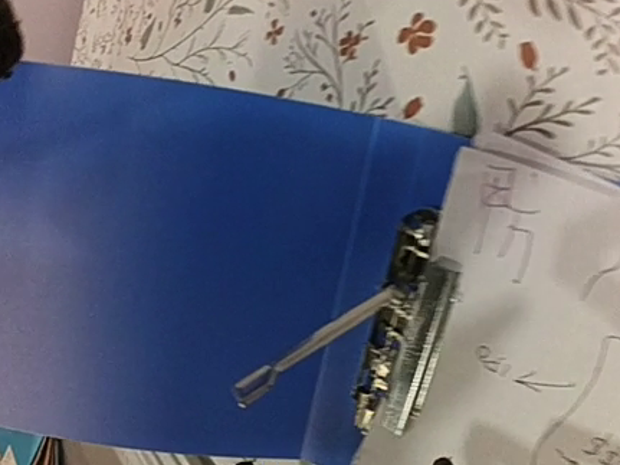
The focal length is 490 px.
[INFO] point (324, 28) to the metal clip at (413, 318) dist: 13.4 cm
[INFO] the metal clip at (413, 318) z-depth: 16.9 cm
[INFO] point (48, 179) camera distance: 15.7 cm
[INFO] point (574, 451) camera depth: 12.5 cm
